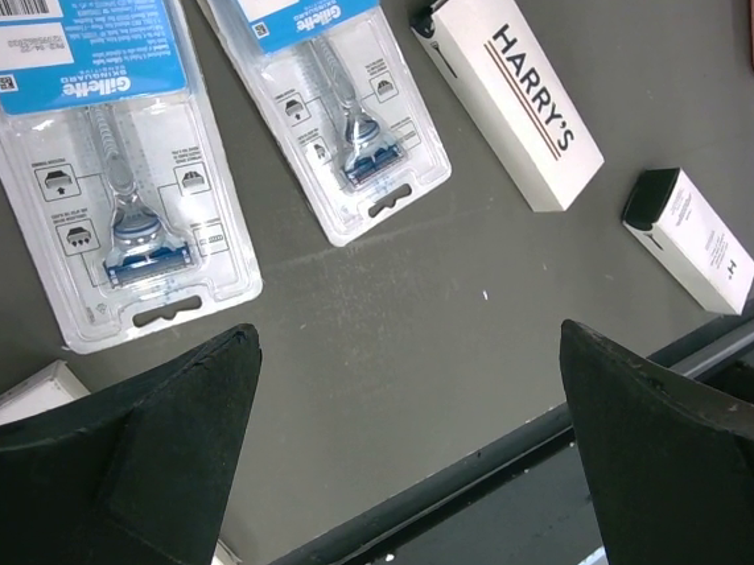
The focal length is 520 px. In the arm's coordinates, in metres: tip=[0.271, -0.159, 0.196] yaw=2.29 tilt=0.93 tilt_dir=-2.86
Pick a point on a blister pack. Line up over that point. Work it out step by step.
Blister pack: at (94, 112)
Going straight down, the gripper lands at: (262, 286)
Error right in the picture: about -0.084 m
Error up in the picture: about 0.089 m
Picture right, in the arm's axes = (cos(yaw), sin(yaw)) = (cos(2.29), sin(2.29)) = (-0.659, 0.752)
Picture up, in the arm's axes = (-sin(yaw), cos(yaw)) = (-0.752, -0.659)
Move = error right * picture right + error up * picture up = -0.084 * (-0.659, 0.752) + 0.089 * (-0.752, -0.659) = (-0.012, -0.122) m
Goal = tip + move = (0.271, -0.159) + (-0.012, -0.122) = (0.259, -0.281) m
Length of the move = sqrt((-0.012)^2 + (-0.122)^2) = 0.123 m
Already lined up (within 0.02 m)? 0.123 >= 0.02, so no
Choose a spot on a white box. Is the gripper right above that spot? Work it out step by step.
White box: at (474, 33)
Going straight down, the gripper lands at: (262, 286)
Error right in the picture: about 0.126 m
Error up in the picture: about 0.157 m
Picture right, in the arm's axes = (cos(yaw), sin(yaw)) = (cos(2.29), sin(2.29)) = (-0.659, 0.752)
Picture up, in the arm's axes = (-sin(yaw), cos(yaw)) = (-0.752, -0.659)
Move = error right * picture right + error up * picture up = 0.126 * (-0.659, 0.752) + 0.157 * (-0.752, -0.659) = (-0.201, -0.009) m
Goal = tip + move = (0.271, -0.159) + (-0.201, -0.009) = (0.070, -0.168) m
Length of the move = sqrt((-0.201)^2 + (-0.009)^2) = 0.201 m
Lined up (within 0.02 m)? 0.201 >= 0.02, so no
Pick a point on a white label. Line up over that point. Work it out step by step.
White label: at (32, 44)
Going straight down, the gripper lands at: (262, 286)
Error right in the picture: about -0.107 m
Error up in the picture: about 0.116 m
Picture right, in the arm's axes = (cos(yaw), sin(yaw)) = (cos(2.29), sin(2.29)) = (-0.659, 0.752)
Picture up, in the arm's axes = (-sin(yaw), cos(yaw)) = (-0.752, -0.659)
Move = error right * picture right + error up * picture up = -0.107 * (-0.659, 0.752) + 0.116 * (-0.752, -0.659) = (-0.017, -0.157) m
Goal = tip + move = (0.271, -0.159) + (-0.017, -0.157) = (0.254, -0.316) m
Length of the move = sqrt((-0.017)^2 + (-0.157)^2) = 0.158 m
Already lined up (within 0.02 m)? 0.158 >= 0.02, so no
